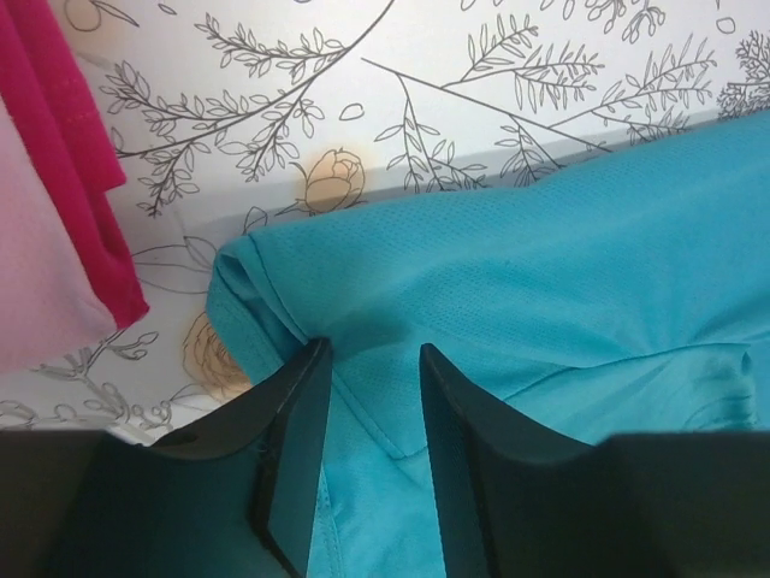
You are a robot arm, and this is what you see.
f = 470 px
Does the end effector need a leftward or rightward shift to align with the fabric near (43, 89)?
Going by the photo, left.
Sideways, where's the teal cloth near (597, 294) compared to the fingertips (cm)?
Approximately 8.2 centimetres to the right.
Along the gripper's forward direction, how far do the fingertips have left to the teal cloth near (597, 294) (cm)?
2.7 centimetres ahead.
